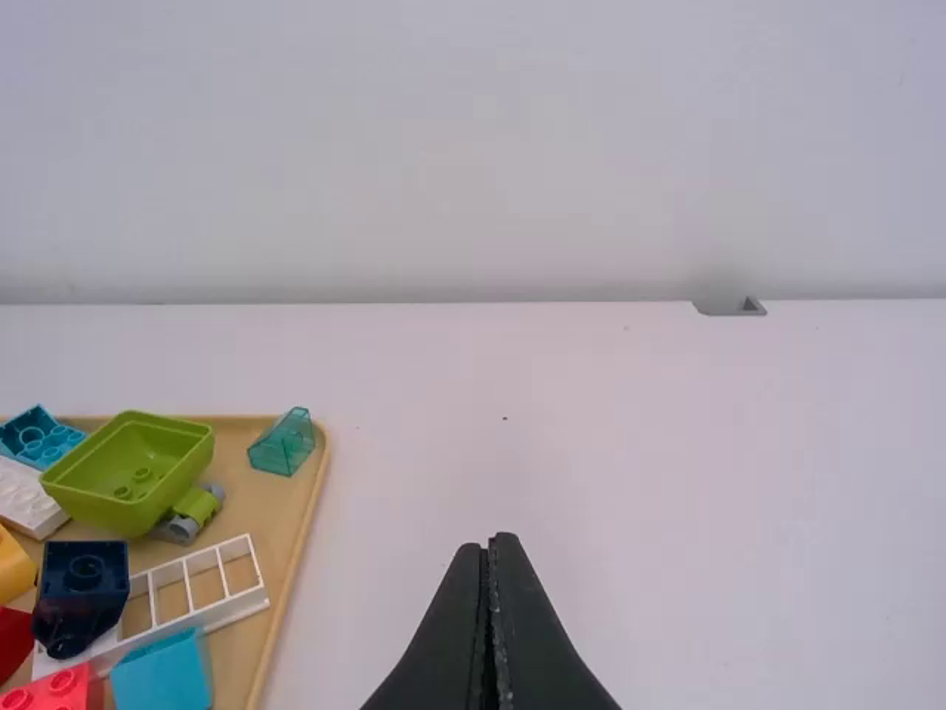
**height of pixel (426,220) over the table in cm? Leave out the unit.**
7.2

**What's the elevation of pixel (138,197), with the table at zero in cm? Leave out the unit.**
9.6

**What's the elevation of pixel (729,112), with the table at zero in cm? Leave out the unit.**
17.0

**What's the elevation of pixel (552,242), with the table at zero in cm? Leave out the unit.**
4.9

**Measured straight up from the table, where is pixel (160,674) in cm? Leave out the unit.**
2.9

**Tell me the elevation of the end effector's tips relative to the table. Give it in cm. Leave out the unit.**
18.7

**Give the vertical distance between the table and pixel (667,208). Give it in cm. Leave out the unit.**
8.3

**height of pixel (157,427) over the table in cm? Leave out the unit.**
4.4

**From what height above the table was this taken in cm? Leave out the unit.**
26.8

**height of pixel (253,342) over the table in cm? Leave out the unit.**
0.0

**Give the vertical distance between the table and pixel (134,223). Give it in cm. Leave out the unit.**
7.1

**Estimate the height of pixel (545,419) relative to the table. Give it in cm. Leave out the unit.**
0.0

